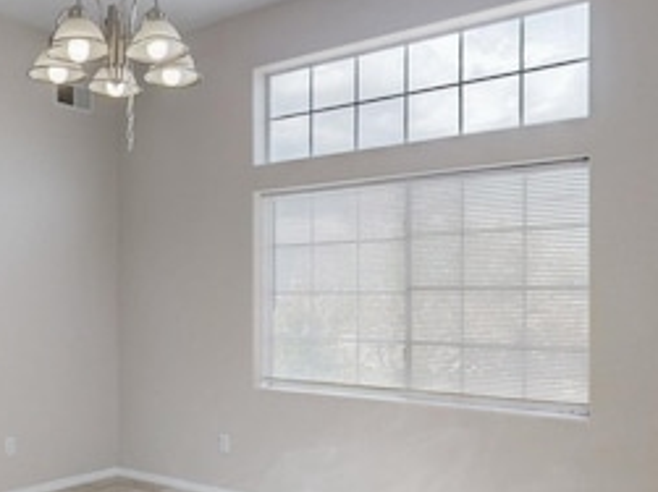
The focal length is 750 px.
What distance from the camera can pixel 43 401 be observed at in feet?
15.7

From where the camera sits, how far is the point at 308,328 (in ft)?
15.4

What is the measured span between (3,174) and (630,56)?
11.6 ft

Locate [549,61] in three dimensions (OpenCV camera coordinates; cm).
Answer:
(102, -89, 406)

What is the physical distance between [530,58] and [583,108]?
39 centimetres

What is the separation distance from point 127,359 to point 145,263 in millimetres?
748

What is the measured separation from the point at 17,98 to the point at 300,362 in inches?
99.8

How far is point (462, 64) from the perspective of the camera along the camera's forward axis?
169 inches

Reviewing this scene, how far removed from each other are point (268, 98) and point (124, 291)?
1.76 metres

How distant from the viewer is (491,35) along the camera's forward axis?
13.9 ft

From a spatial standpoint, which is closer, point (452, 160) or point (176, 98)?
point (452, 160)

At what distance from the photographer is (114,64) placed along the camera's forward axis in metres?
2.48

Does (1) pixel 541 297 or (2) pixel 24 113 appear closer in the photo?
(1) pixel 541 297

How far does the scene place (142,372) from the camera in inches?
207

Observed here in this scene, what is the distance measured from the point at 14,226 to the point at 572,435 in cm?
347

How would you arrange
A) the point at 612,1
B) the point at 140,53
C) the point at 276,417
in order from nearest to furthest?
the point at 140,53 → the point at 612,1 → the point at 276,417

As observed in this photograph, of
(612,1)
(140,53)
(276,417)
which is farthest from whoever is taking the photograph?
(276,417)

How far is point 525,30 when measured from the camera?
4140 millimetres

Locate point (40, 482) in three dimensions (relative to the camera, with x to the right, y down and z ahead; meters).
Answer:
(-1.97, 1.62, 4.72)

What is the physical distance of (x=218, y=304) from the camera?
490cm

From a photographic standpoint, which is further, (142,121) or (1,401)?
(142,121)

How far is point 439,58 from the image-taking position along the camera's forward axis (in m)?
4.36

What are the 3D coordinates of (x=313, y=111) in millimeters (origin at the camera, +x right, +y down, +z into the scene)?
(-141, -826, 4782)
